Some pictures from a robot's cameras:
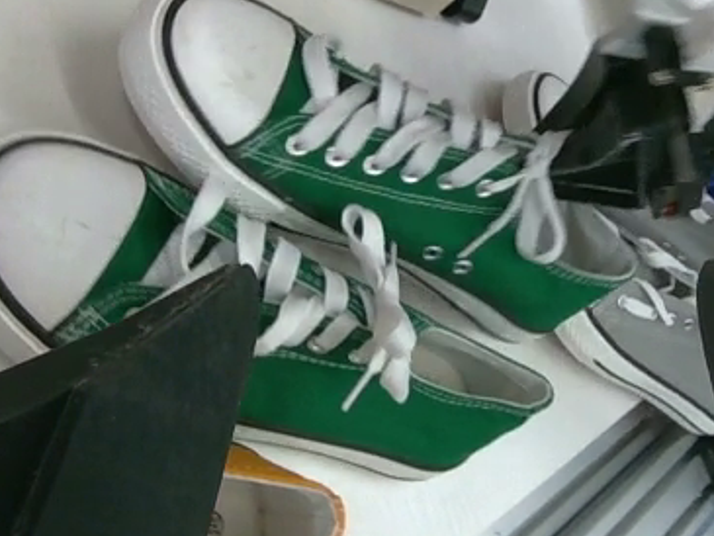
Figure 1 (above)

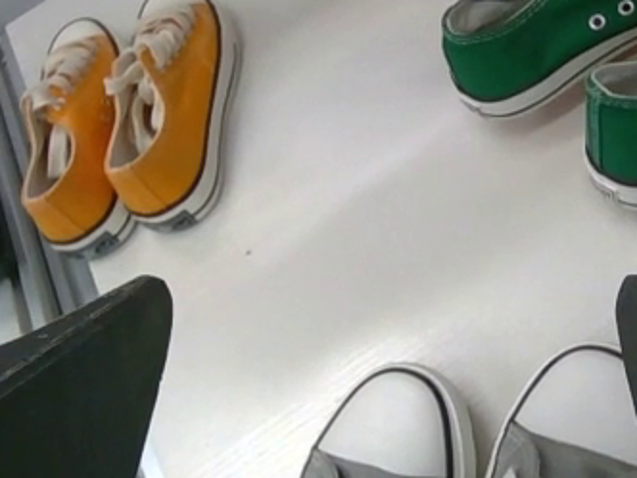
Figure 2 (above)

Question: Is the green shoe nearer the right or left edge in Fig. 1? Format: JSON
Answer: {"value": "left"}

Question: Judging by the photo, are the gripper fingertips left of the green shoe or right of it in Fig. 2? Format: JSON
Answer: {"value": "left"}

